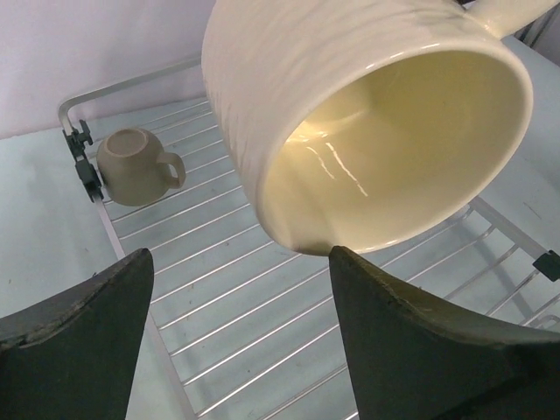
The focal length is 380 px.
Since the cream mug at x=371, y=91 won't move, the beige cup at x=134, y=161 must go to the right in the image to meet it.
toward the cream mug, the camera-relative depth direction for the beige cup: closer
